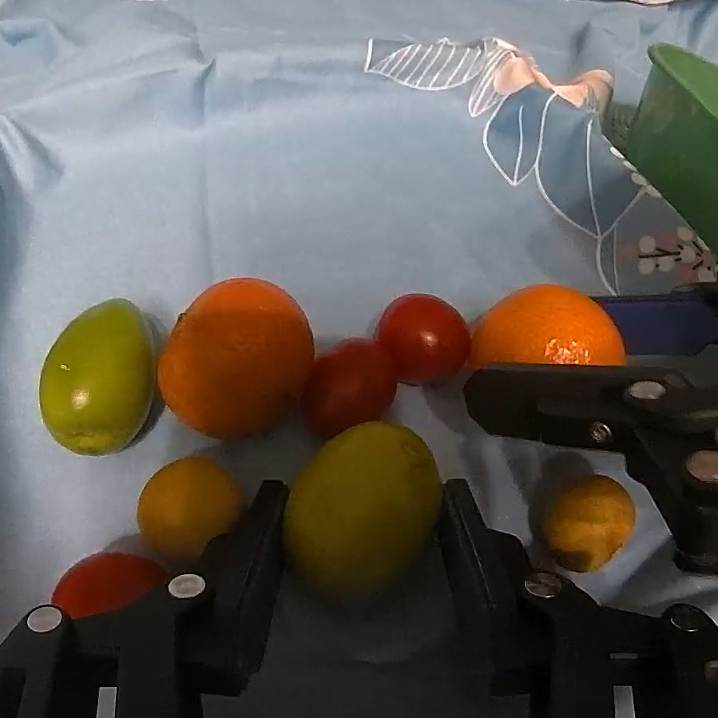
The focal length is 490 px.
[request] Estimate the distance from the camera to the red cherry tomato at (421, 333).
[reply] Estimated at 13.8 cm.
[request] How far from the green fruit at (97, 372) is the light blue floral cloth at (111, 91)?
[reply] I'd say 15.8 cm.
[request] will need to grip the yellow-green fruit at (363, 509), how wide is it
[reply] It measures about 4.0 cm.
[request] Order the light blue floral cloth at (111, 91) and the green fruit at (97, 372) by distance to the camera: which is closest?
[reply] the green fruit
